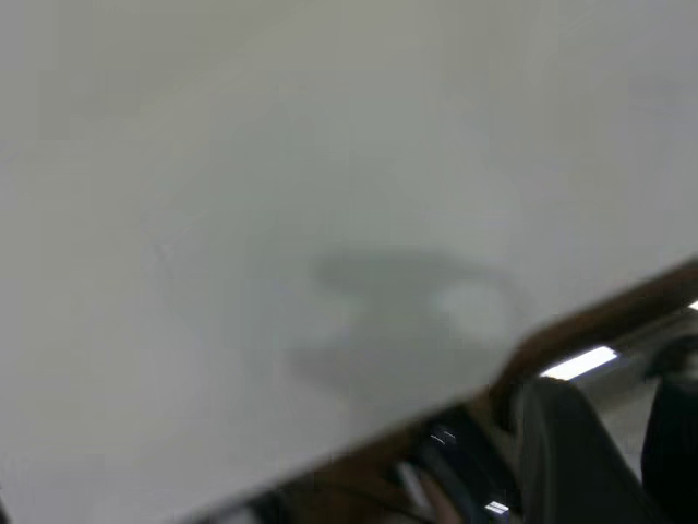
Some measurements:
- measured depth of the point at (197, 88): 548 mm.
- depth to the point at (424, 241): 531 mm.
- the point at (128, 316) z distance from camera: 563 mm.
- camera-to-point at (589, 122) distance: 512 mm.
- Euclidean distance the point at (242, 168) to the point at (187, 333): 145 mm.
